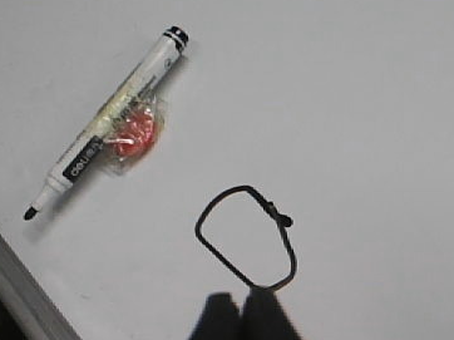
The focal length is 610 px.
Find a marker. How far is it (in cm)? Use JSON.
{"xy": [144, 78], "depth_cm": 35.6}
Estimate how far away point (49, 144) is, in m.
0.38
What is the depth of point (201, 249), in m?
0.32
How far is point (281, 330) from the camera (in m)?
0.09
